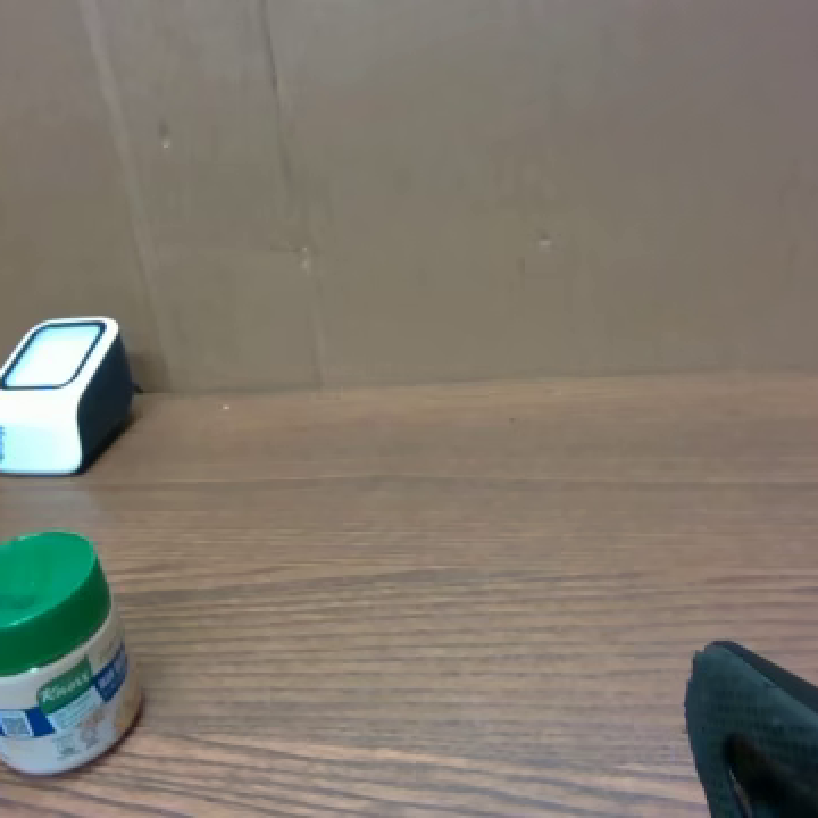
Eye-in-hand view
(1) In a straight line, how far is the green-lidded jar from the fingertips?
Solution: 23.5cm
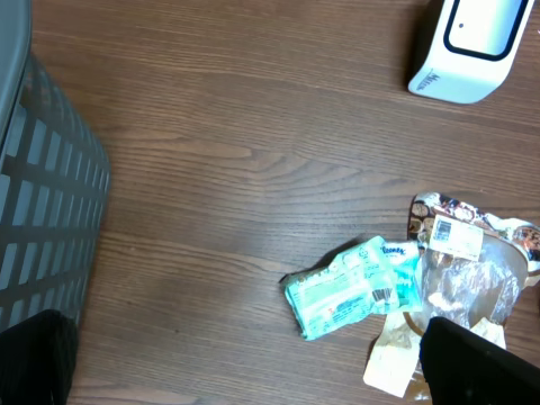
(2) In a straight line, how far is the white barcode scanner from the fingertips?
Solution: 42.2cm
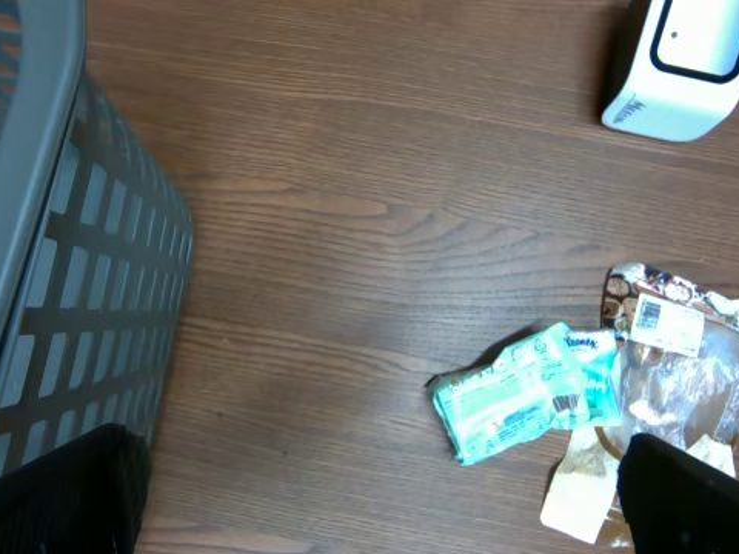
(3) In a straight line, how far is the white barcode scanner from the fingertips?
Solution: 42.5cm
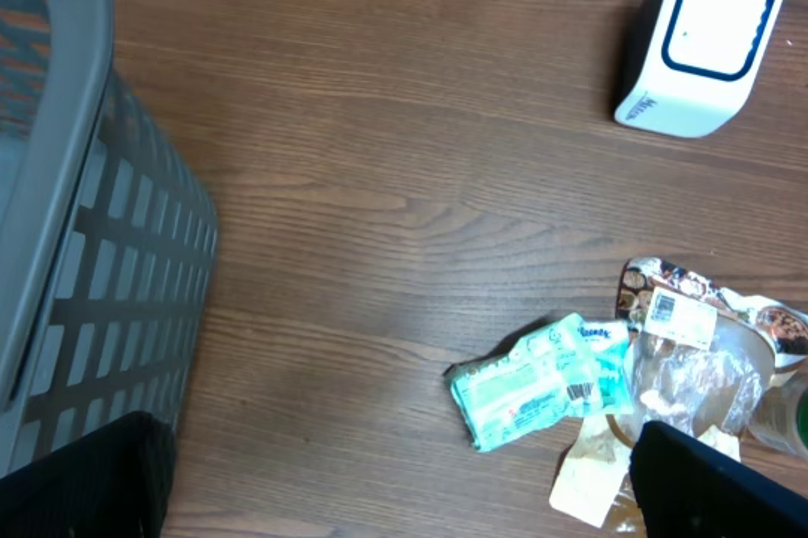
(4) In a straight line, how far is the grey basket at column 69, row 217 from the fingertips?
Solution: 13.4cm
